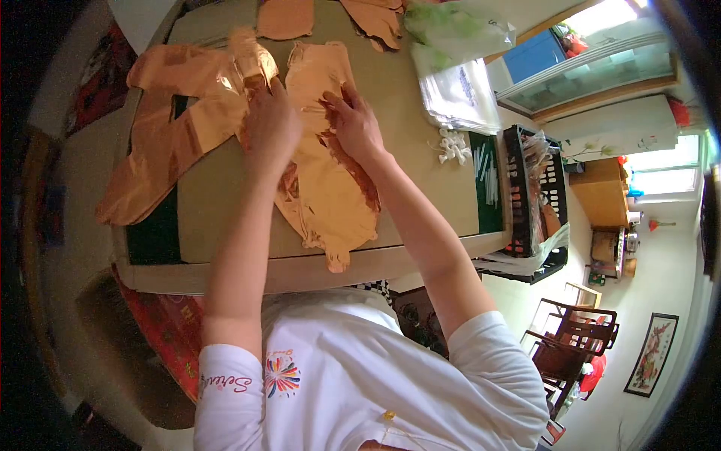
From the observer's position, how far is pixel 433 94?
0.422m

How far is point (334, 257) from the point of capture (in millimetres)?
371

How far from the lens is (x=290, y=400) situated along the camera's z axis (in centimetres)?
17.5

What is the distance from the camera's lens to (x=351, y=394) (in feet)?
0.690

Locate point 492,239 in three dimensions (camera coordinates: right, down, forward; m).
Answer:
(0.317, 0.039, 0.518)

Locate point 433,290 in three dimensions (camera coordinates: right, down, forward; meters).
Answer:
(0.095, 0.095, 0.309)

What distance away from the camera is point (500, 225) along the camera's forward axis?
0.514 meters

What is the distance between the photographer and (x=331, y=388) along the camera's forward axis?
21.4 centimetres

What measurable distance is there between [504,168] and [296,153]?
51.0 cm

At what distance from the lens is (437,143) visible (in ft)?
1.510

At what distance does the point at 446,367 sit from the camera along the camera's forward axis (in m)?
0.219

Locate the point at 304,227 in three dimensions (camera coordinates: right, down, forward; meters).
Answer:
(-0.097, 0.007, 0.354)

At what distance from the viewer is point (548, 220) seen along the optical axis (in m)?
0.652
